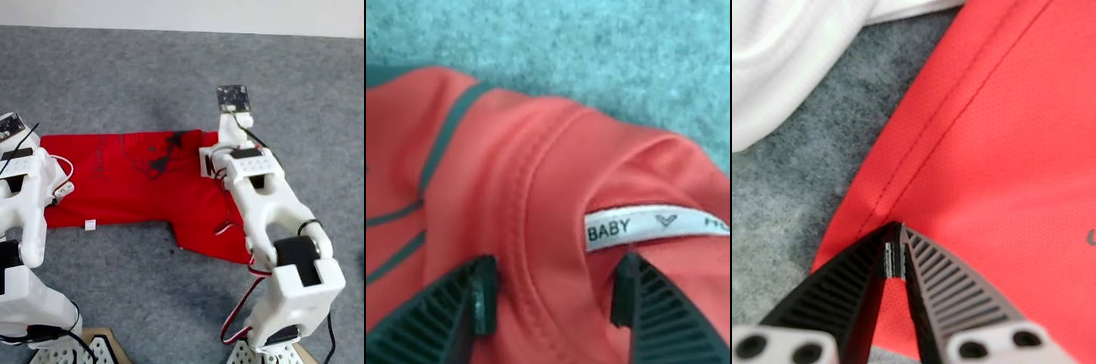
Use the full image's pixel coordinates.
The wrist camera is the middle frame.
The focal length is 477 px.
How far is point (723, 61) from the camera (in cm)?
14.2
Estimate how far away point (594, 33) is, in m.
0.144
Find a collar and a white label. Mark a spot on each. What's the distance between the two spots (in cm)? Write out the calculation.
Collar: pixel (631, 182), depth ~ 12.5 cm
White label: pixel (673, 224), depth ~ 12.3 cm
Gap across the image ~ 1.5 cm
Depth gap = 12.5 - 12.3 = 0.2 cm
Total distance = sqrt(gap across the image**2 + depth gap**2) = sqrt(1.5**2 + 0.2**2) = 1.5 cm
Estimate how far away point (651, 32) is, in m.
0.144
